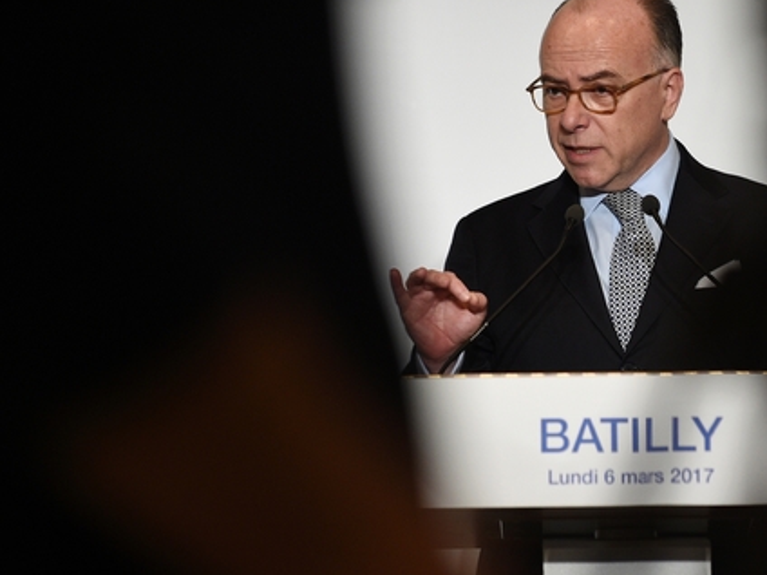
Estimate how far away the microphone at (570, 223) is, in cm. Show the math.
Opposite edges: (582, 206), (447, 375)
Actual span across the line of sight ≈ 20.7 cm
Span in the image = √((582 - 447)² + (375 - 206)²) = 216 px
Focal length ≈ 5980 px
Distance = focal length · actual span / span in the image = 5980 · 20.7 / 216 = 573.1 cm
